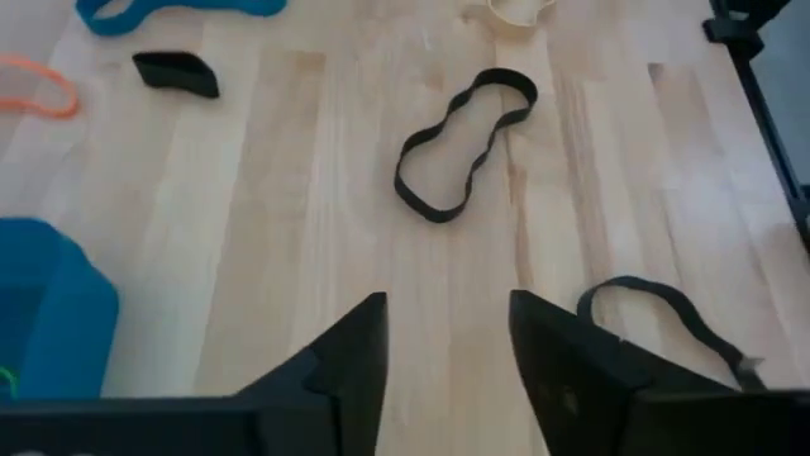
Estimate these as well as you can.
Q: how much do we shift the wrist sideways to center the fingers on the small shallow teal-blue plastic bin seen at [57, 293]
In inches, please.
A: Left: 6.2 inches.
Q: Going 4.7 inches along the direction the fingers point: short of the small shallow teal-blue plastic bin seen at [57, 293] still?
A: Nope.
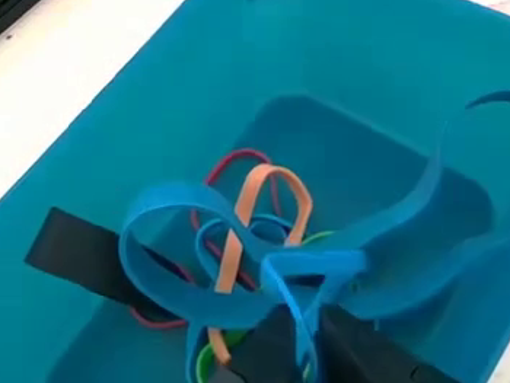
Q: how much do we shift the wrist sideways to center the fingers on the small shallow teal-blue plastic bin seen at [311, 64]
In inches, please.
A: Right: 0.4 inches.
Q: Going 6.2 inches along the direction the fingers point: short of the small shallow teal-blue plastic bin seen at [311, 64] still?
A: Nope.
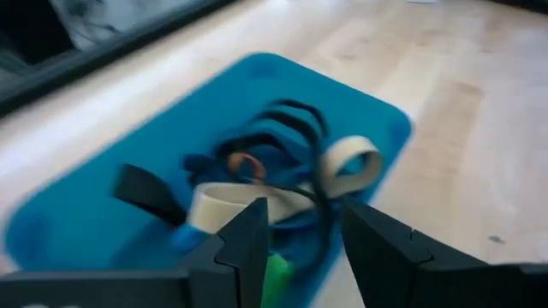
Q: how much do we shift the wrist sideways to center the fingers on the small shallow teal-blue plastic bin seen at [77, 230]
In inches, please.
A: Left: 5.3 inches.
Q: Going 4 inches along the direction the fingers point: short of the small shallow teal-blue plastic bin seen at [77, 230] still?
A: Nope.
